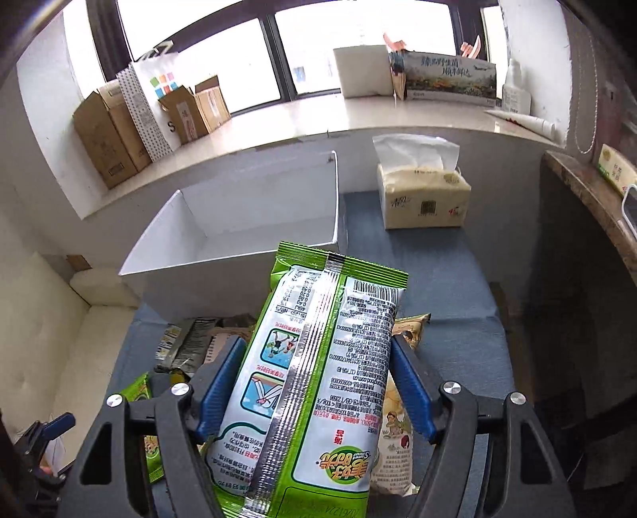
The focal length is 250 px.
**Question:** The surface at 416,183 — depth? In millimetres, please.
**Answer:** ~308 mm

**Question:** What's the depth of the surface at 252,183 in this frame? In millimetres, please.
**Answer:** ~369 mm

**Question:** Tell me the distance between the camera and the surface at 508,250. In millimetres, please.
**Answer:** ~506 mm

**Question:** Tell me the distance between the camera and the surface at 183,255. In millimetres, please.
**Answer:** ~391 mm

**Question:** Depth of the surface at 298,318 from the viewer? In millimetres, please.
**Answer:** ~109 mm

